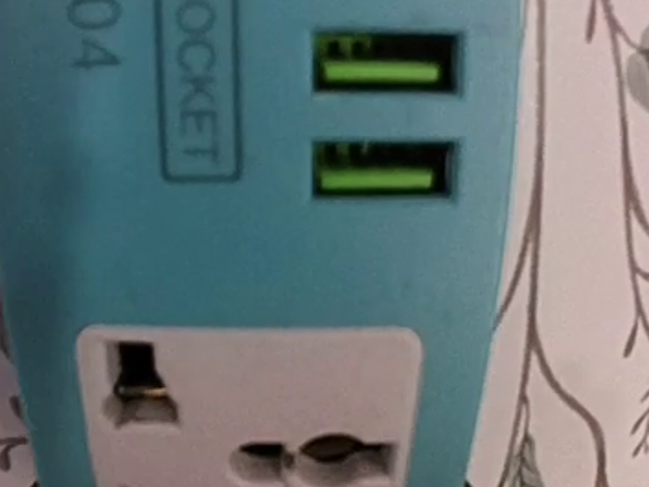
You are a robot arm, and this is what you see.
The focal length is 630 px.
Q1. The spot at pixel (164, 72) is how far from the spot at pixel (532, 436), in mm?
A1. 98 millimeters

Q2. The spot at pixel (254, 234) is how far from the spot at pixel (609, 438), in mm?
A2. 100 millimeters

Q3. The spot at pixel (186, 475) is how far from the spot at pixel (151, 407), in mm?
A3. 9 millimeters

Q4. Tell me the distance from the camera to the spot at pixel (186, 475). (in mm)
A4. 65 millimeters

Q5. Camera-to-spot at pixel (151, 407) range, in mm?
A5. 63 millimeters

Q6. How far into the scene is the spot at pixel (532, 436), counting from the camera, in mm?
A6. 113 millimeters

Q7. Of the two, the spot at pixel (609, 438) and the spot at pixel (254, 234), which is closest to the camera?
A7. The spot at pixel (254, 234)

Q8. From where this photo was taken, how far away is the spot at pixel (164, 72), in mm?
A8. 49 millimeters

